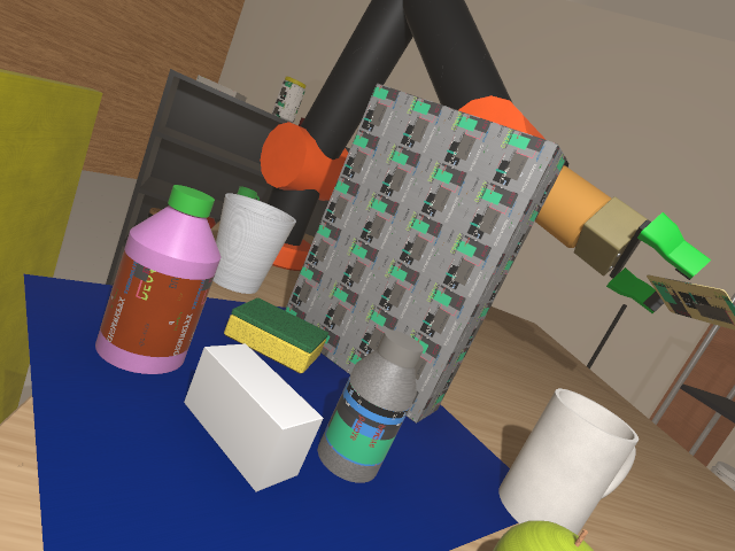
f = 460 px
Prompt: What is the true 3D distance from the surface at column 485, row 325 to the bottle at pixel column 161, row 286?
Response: Somewhere around 0.741 metres.

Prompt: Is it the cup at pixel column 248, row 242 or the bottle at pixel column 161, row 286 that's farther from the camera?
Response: The cup is farther.

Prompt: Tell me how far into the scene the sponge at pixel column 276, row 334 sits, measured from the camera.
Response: The camera is 0.438 metres from the sponge at pixel column 276, row 334.

